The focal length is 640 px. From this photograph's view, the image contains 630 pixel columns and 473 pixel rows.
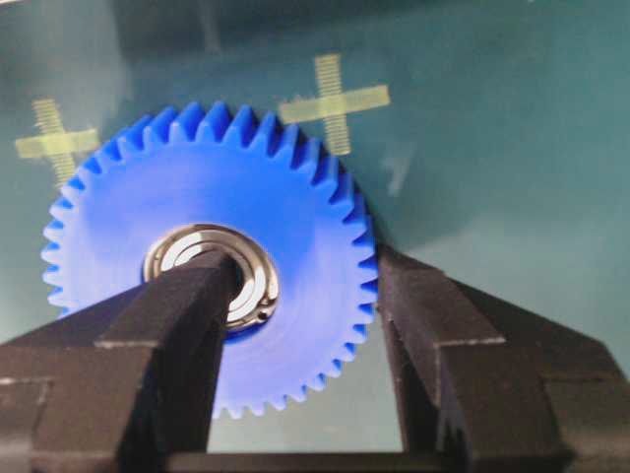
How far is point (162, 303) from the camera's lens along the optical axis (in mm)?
107

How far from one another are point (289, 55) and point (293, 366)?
7.9cm

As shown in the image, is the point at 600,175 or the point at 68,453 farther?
the point at 600,175

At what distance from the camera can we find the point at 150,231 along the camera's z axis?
15.7 cm

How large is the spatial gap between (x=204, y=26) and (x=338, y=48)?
0.106 feet

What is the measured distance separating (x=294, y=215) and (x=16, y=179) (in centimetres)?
7.8

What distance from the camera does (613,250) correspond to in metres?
0.18

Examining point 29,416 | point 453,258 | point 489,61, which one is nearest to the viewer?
point 29,416

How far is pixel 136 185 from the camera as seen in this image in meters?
0.15

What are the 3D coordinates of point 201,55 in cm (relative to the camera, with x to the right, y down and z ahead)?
(-2.7, -4.6, 15.5)

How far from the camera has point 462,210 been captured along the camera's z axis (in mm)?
172

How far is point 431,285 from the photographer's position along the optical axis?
0.12 metres

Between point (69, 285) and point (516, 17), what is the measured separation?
127 mm

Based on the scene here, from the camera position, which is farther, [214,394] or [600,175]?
[600,175]

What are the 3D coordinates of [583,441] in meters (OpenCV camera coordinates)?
(0.033, 0.024, 0.079)

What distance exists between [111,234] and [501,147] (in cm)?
10.0

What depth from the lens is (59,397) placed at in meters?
0.08

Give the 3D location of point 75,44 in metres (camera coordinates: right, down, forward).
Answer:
(-0.057, -0.049, 0.154)

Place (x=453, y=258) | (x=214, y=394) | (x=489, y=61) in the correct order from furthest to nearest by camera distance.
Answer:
(x=453, y=258), (x=489, y=61), (x=214, y=394)

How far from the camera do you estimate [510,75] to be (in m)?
0.15

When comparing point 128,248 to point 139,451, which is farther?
point 128,248

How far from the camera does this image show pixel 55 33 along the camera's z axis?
0.15m

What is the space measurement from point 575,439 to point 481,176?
99mm
